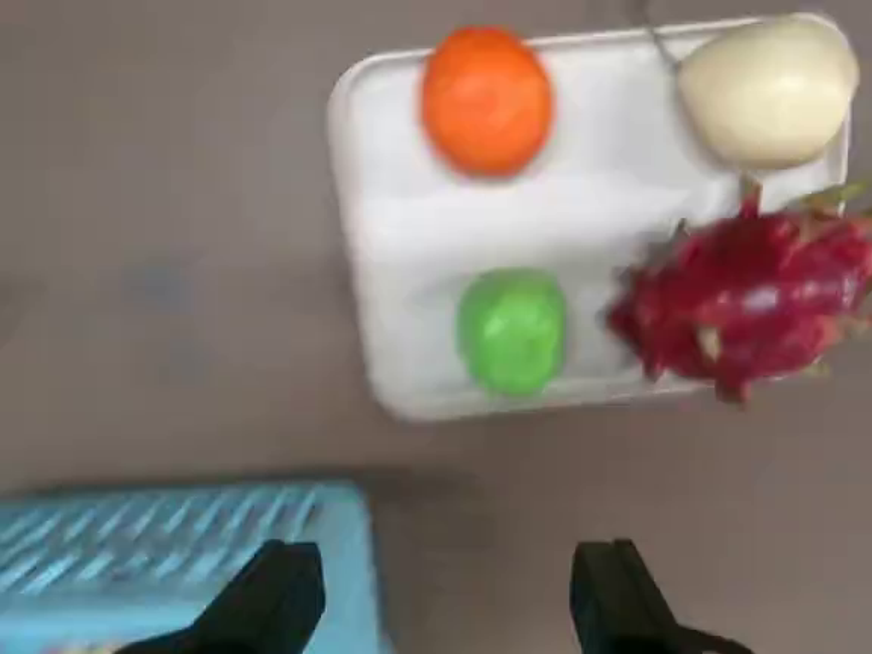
Tell me the width of the green apple in the real world. Answer in a sentence.
To grasp the green apple, the gripper must open about 2.4 in.

Give me the range from the camera to the spiky magenta fruit. Answer in a sentence.
The z-distance from the camera to the spiky magenta fruit is 11.8 in.

how far away is the spiky magenta fruit at pixel [759, 291] from the green apple at pixel [512, 309]
Answer in a sentence.
The actual distance between the green apple at pixel [512, 309] and the spiky magenta fruit at pixel [759, 291] is close to 5.0 in.

